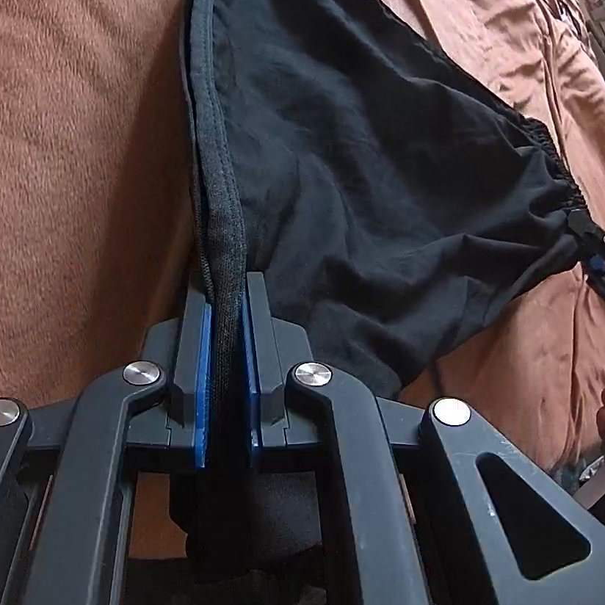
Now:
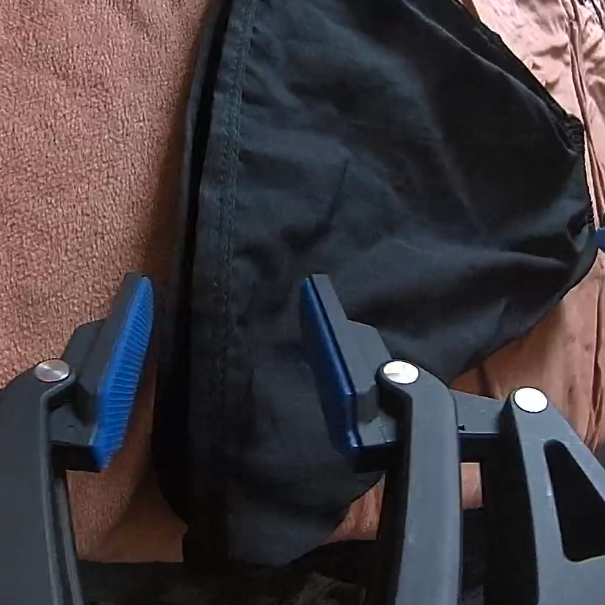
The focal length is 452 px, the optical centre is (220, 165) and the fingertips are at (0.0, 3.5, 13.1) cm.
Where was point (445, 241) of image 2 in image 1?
[401, 247]
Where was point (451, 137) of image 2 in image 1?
[399, 149]
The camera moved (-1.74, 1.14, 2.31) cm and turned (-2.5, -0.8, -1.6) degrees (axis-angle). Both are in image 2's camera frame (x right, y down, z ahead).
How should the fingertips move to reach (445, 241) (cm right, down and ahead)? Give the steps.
In image 1: (401, 247)
Lens distortion: too large to triangulate
Depth by eye ≈ 18.4 cm
Right of the camera ≈ 10.2 cm
Down from the camera ≈ 3.4 cm
Offset = (right, down, depth) - fingertips = (10.2, 3.4, 18.4) - (0.0, 3.5, 13.1) = (10.2, -0.1, 5.3) cm
Between the fingers? no
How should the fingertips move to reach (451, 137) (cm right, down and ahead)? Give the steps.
In image 1: (399, 149)
Lens distortion: too large to triangulate
Depth by eye ≈ 19.8 cm
Right of the camera ≈ 11.2 cm
Down from the camera ≈ -1.4 cm
Offset = (right, down, depth) - fingertips = (11.2, -1.4, 19.8) - (0.0, 3.5, 13.1) = (11.2, -4.9, 6.7) cm
Between the fingers? no
